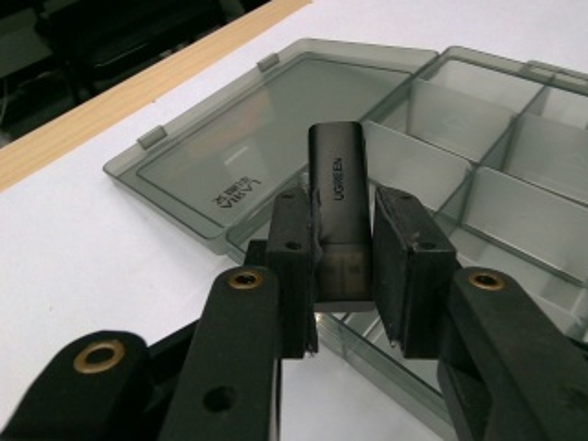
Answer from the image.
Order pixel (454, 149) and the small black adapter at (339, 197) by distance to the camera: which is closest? small black adapter at (339, 197)
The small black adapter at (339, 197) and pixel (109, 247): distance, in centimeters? 18.0
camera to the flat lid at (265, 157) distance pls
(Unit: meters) 0.263
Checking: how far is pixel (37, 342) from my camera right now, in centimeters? 20.1
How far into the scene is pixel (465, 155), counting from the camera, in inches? 9.2
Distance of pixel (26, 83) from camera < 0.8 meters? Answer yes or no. No.
